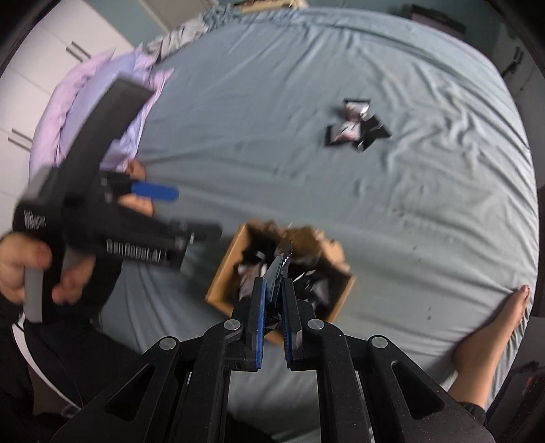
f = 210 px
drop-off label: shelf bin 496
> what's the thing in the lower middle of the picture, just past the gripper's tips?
it's an open brown box with some dark items inside.
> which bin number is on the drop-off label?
bin 496
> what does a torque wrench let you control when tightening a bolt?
how much turning force is applied
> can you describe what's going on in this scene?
a dark gripper is reaching over an open box sitting on a grey-blue sheet. a few small dark and pinkish items lie further up the sheet, and there's folded purple and pink fabric at the upper left. someone's hands are holding a black device on the left side, and a bare limb shows at the lower right.
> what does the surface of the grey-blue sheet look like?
it's plain fabric with soft wrinkles and creases running across it.
> How far away from the viewer does the spot at pixel (355,136) sit (m)?
Approximately 0.352m.
> the spot at pixel (338,64) or the box @ (221,283) nearer to camera
That's the box @ (221,283).
